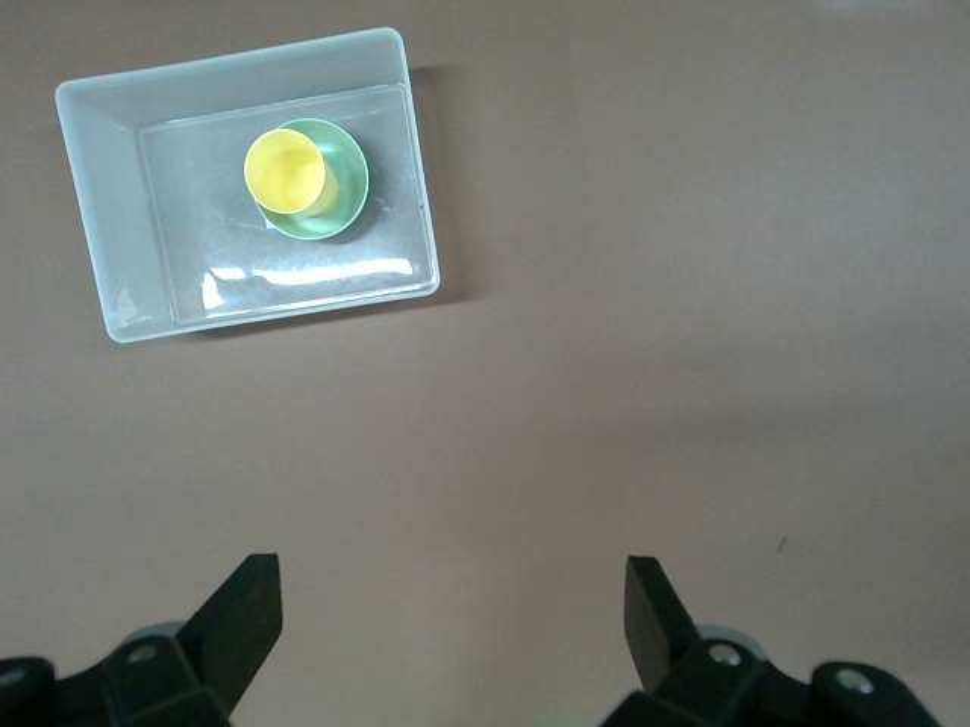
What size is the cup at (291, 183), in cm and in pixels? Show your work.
Actual span ≈ 8.5 cm
Edges: (263, 133), (310, 216)
Span in pixels = √((310 − 263)² + (216 − 133)²) = 95 px
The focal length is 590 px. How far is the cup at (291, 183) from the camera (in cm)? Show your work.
Depth = focal length × actual span / span in pixels = 590 × 8.5 / 95 = 52.8 cm
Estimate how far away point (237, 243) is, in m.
0.638
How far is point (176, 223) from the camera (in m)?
0.636
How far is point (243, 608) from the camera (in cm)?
12.9
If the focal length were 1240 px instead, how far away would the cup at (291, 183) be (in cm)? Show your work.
Depth = focal length × actual span / span in pixels = 1240 × 8.5 / 95 = 110.9 cm
